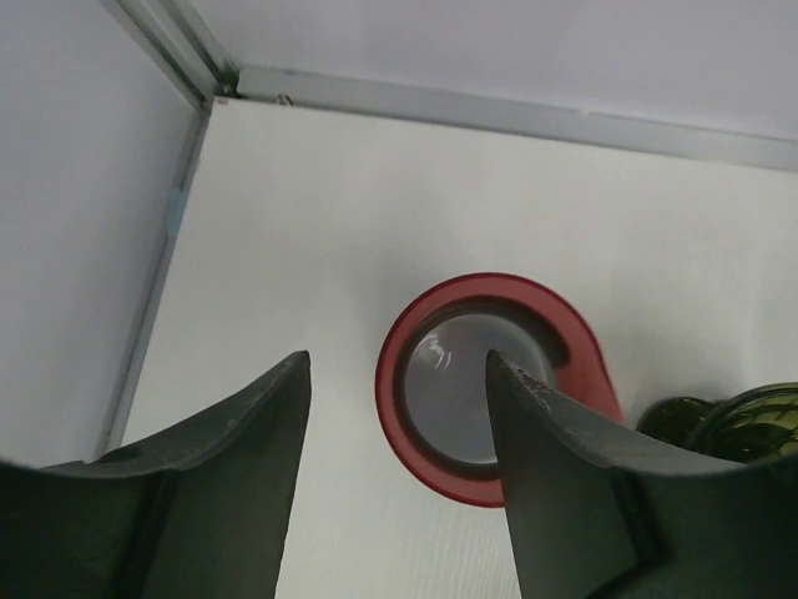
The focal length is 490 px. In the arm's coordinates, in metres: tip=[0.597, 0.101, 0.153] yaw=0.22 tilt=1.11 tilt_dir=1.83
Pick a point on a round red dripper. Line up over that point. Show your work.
Round red dripper: pixel (586, 362)
Spot straight below the gripper: (401, 365)
Gap right in the picture ≈ 0.061 m
Gap up in the picture ≈ 0.000 m
Picture right, in the arm's axes = (cos(yaw), sin(yaw)) = (cos(0.22), sin(0.22)) = (0.976, 0.218)
Picture up, in the arm's axes = (-sin(yaw), cos(yaw)) = (-0.218, 0.976)
Move = gap right × picture right + gap up × picture up = 0.061 × (0.976, 0.218) + 0.000 × (-0.218, 0.976) = (0.060, 0.013) m
New position = tip + move = (0.597, 0.101) + (0.060, 0.013) = (0.657, 0.114) m
Distance to move = √(0.060² + 0.013²) = 0.061 m
Already lined up (within 0.02 m)? 0.061 ≥ 0.02, so no
